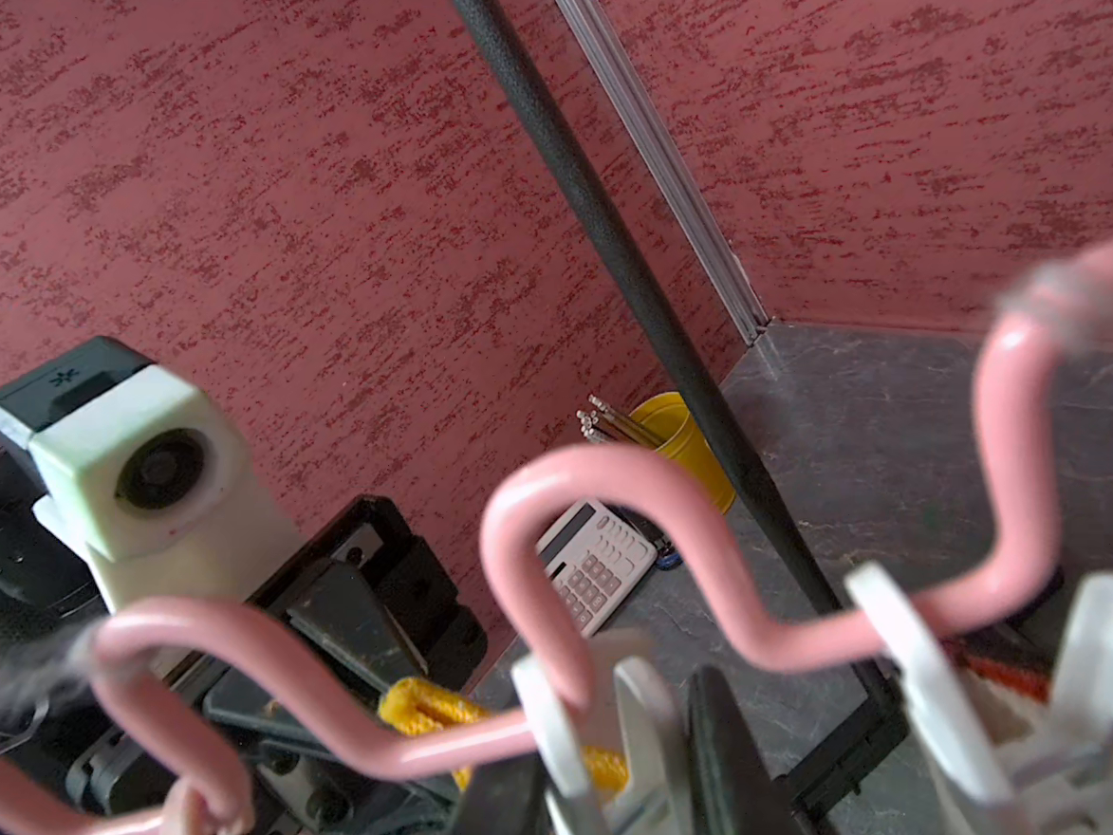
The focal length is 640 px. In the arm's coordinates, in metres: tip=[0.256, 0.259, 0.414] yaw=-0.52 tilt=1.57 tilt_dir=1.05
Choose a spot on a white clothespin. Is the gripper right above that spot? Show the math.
White clothespin: at (1053, 803)
Where the gripper would land: (625, 710)
Error right in the image ≈ 0.048 m
Error up in the image ≈ -0.015 m
Image right, in the arm's axes = (cos(yaw), sin(yaw)) = (cos(-0.52), sin(-0.52)) = (0.868, -0.497)
Image up, in the arm's axes = (-sin(yaw), cos(yaw)) = (0.497, 0.868)
Move = error right · image right + error up · image up = 0.048 · (0.868, -0.497) + (-0.015) · (0.497, 0.868) = (0.034, -0.037) m
Goal = tip + move = (0.256, 0.259) + (0.034, -0.037) = (0.290, 0.222) m
Distance to move = √(0.034² + (-0.037)²) = 0.050 m
Lined up (within 0.02 m)? 0.050 ≥ 0.02, so no
